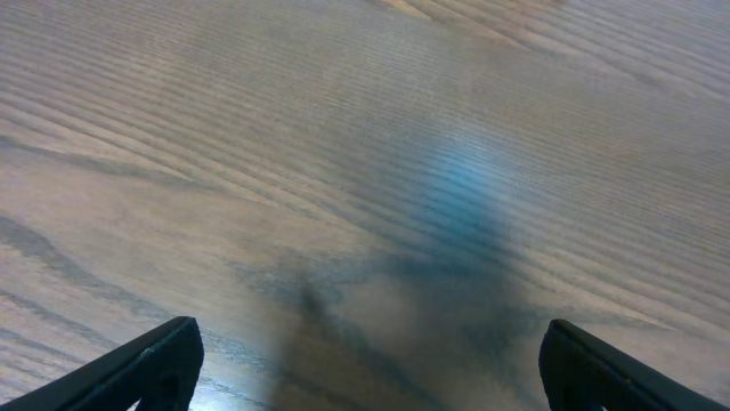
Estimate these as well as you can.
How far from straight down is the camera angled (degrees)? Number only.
25

